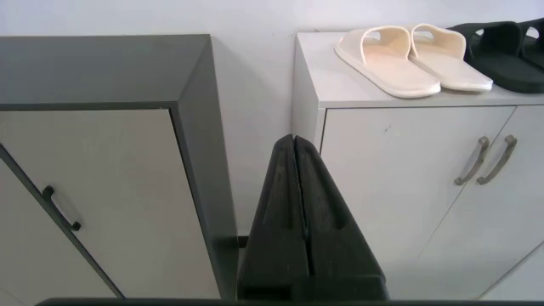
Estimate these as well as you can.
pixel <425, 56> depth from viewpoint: 0.40 m.
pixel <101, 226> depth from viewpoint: 0.49 m.
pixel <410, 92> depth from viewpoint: 0.32 m.
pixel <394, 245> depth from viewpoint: 0.54 m.
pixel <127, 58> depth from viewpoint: 0.44 m.
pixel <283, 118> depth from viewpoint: 0.67 m.
